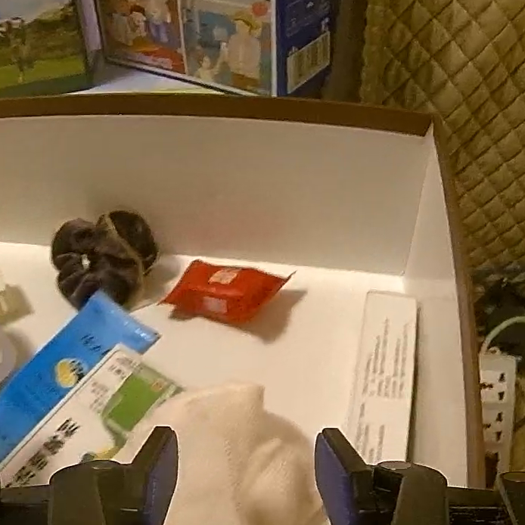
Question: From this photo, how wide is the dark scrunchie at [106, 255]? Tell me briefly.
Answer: About 6.2 cm, judging by the image.

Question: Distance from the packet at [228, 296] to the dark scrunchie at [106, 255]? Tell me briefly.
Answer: approx 7.7 cm

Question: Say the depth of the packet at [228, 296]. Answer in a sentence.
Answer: The camera is 30.8 cm from the packet at [228, 296].

